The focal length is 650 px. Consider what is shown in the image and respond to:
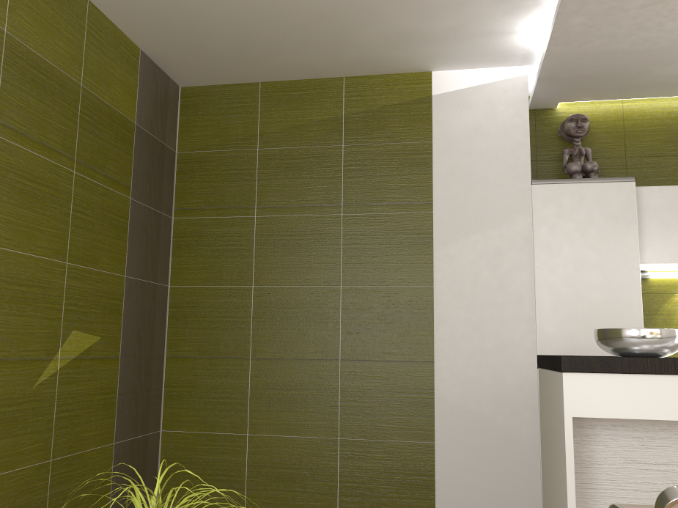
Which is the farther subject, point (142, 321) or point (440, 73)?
point (440, 73)

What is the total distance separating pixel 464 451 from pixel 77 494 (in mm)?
1915

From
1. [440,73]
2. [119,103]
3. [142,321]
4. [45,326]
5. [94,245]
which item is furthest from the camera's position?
[440,73]

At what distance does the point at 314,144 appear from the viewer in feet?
12.6

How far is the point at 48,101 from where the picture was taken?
2723 millimetres

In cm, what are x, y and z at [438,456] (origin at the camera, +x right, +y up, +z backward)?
(53, -107, -347)

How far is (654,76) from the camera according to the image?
3.62 metres

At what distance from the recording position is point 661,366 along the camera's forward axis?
2101 millimetres

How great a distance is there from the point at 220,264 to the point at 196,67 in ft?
3.80

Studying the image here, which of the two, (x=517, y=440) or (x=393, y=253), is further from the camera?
(x=393, y=253)

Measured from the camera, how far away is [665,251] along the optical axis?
11.7 ft

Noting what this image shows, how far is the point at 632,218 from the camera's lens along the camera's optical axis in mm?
3479

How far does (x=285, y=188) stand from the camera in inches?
151

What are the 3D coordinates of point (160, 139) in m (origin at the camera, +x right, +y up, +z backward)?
(-1.04, 0.67, -3.77)

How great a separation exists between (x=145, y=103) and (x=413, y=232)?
166cm

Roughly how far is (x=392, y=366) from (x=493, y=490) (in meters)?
0.82

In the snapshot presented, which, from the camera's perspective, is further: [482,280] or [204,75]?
[204,75]

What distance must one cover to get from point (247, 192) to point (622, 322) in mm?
2201

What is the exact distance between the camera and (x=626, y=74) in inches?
142

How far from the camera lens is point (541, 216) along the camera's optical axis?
3.56 meters

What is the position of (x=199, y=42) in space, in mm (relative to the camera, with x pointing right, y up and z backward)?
(-747, 1132, -3463)

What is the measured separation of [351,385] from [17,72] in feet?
7.34

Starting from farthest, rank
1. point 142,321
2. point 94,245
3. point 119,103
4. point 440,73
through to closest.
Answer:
point 440,73, point 142,321, point 119,103, point 94,245
